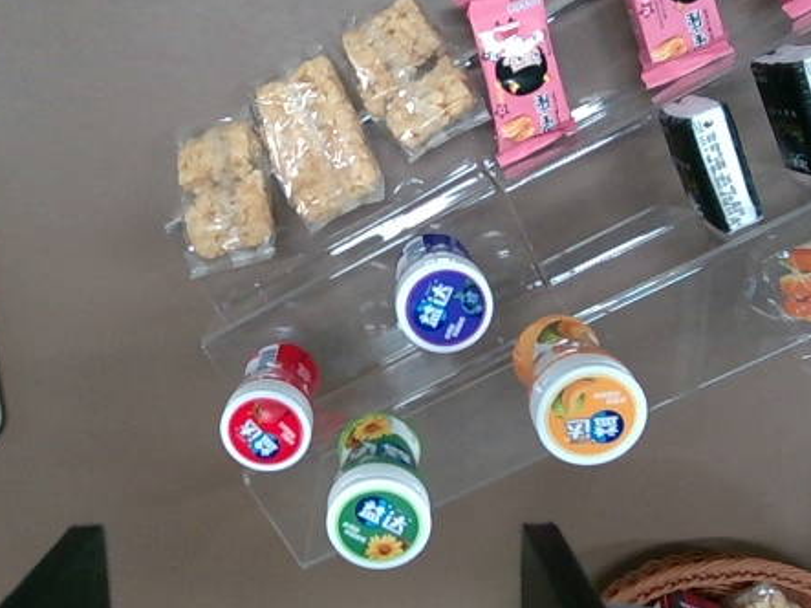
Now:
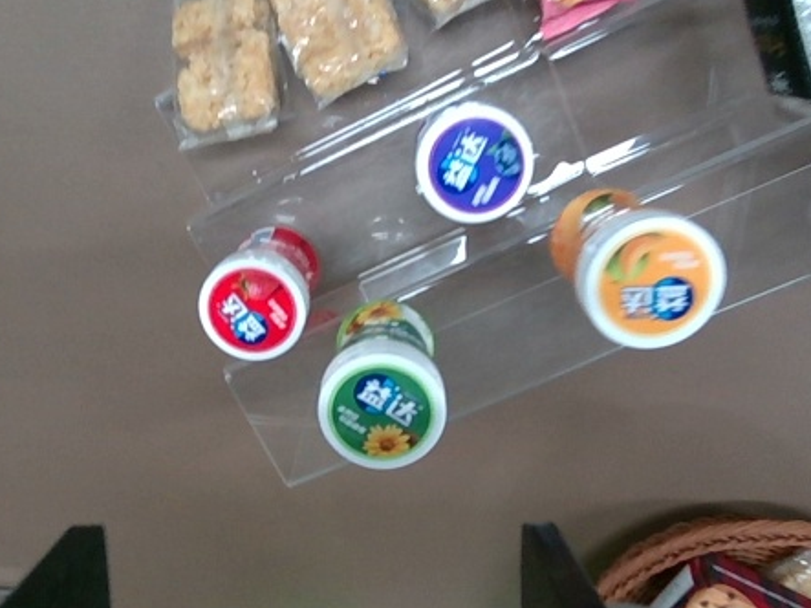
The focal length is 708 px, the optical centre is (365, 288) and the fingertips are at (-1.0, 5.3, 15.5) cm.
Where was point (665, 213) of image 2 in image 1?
[597, 357]
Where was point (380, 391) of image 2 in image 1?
[376, 509]
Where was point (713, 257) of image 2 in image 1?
[635, 392]
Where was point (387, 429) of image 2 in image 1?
[383, 538]
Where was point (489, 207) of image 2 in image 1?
[459, 340]
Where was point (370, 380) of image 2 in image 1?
[367, 501]
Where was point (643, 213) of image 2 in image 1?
[580, 358]
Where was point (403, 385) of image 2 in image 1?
[395, 503]
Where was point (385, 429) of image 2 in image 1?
[382, 538]
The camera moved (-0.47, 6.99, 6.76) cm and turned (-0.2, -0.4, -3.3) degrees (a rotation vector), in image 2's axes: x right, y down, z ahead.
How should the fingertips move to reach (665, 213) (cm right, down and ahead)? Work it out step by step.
In image 1: (597, 357)
Lens distortion: small
With the camera's turn undone = (597, 357) rotated by (0.2, 0.4, 3.3) degrees = (598, 368)
Parallax in y = 368 − 213 = 155 px
Pixels from centre = 368 − 288 = 80 px
Depth = (focal length × move down − pixels from centre × move ahead) ÷ parallax = (708 × 6.99 − 80 × 6.76) ÷ 155 = (4948.92 − 540.8) ÷ 155 = 4408.12 ÷ 155 = 28.4 cm
Right of the camera = (x − centre x) × depth ÷ focal length = (665 − 365) × 28.4 ÷ 708 = 12.0 cm
Down from the camera = (y − centre y) × depth ÷ focal length = (213 − 288) × 28.4 ÷ 708 = -3.0 cm
Offset = (right, down, depth) − fingertips = (12.0, -3.0, 28.4) − (-1.0, 5.3, 15.5) = (13.0, -8.3, 12.9) cm
If I closed now, would that point be between the fingertips? no
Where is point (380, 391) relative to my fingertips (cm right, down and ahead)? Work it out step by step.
In image 1: (376, 509)
Lens distortion: small
With the camera's turn undone = (376, 509) rotated by (0.2, 0.4, 3.3) degrees = (368, 507)
Parallax in y = 507 − 391 = 116 px
Pixels from centre = 507 − 288 = 219 px
Depth = (focal length × move down − pixels from centre × move ahead) ÷ parallax = (708 × 6.99 − 219 × 6.76) ÷ 116 = (4948.92 − 1480.44) ÷ 116 = 3468.48 ÷ 116 = 29.9 cm
Right of the camera = (x − centre x) × depth ÷ focal length = (380 − 365) × 29.9 ÷ 708 = 0.6 cm
Down from the camera = (y − centre y) × depth ÷ focal length = (391 − 288) × 29.9 ÷ 708 = 4.3 cm
Offset = (right, down, depth) − fingertips = (0.6, 4.3, 29.9) − (-1.0, 5.3, 15.5) = (1.6, -1.0, 14.4) cm
If I closed now, would that point be between the fingertips? no
